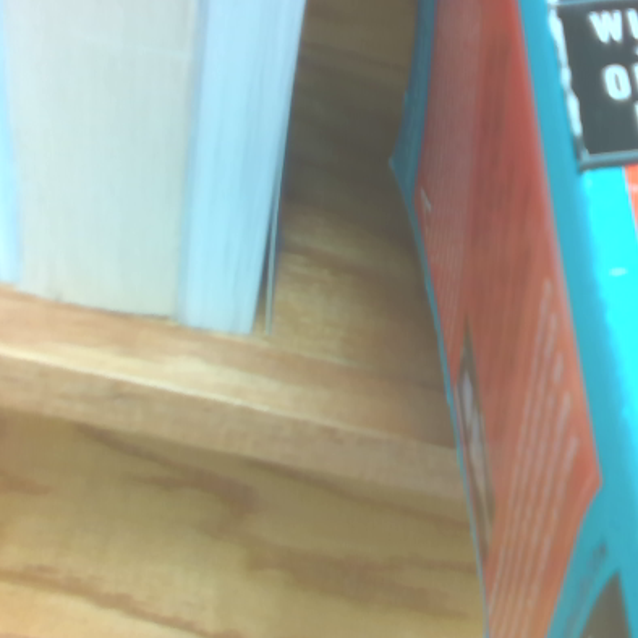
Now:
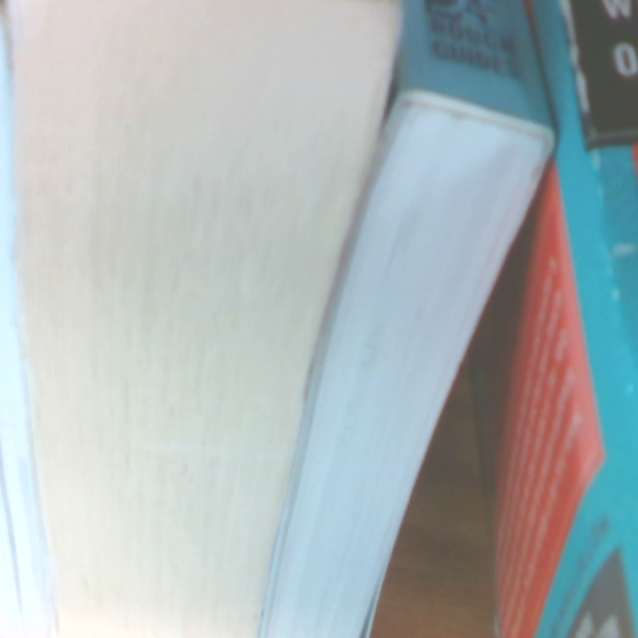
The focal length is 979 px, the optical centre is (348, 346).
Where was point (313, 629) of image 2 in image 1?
[220, 265]
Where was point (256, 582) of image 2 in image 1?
[172, 205]
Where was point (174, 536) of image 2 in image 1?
[106, 148]
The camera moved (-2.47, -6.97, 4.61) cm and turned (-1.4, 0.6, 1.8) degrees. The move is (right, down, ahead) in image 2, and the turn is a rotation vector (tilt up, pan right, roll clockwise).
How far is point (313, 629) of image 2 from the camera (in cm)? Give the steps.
Same point in image 1: (220, 265)
Lens distortion: small
With the camera's turn undone = (220, 265) rotated by (1.4, -0.6, -1.8) degrees = (206, 245)
Disparity in y = 245 − 629 = -384 px
Pixels from centre = 245 − 346 = -101 px
Depth = (focal length × move down − pixels from centre × move ahead) ÷ disparity = (979 × (-6.97) − (-101) × 4.61) ÷ (-384) = (-6823.63 − (-465.61)) ÷ (-384) = -6358.02 ÷ (-384) = 16.6 cm
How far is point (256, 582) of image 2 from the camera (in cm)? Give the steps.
Same point in image 1: (172, 205)
Lens distortion: small
With the camera's turn undone = (172, 205) rotated by (1.4, -0.6, -1.8) degrees = (156, 186)
Disparity in y = 186 − 582 = -396 px
Pixels from centre = 186 − 346 = -160 px
Depth = (focal length × move down − pixels from centre × move ahead) ÷ disparity = (979 × (-6.97) − (-160) × 4.61) ÷ (-396) = (-6823.63 − (-737.6)) ÷ (-396) = -6086.03 ÷ (-396) = 15.4 cm
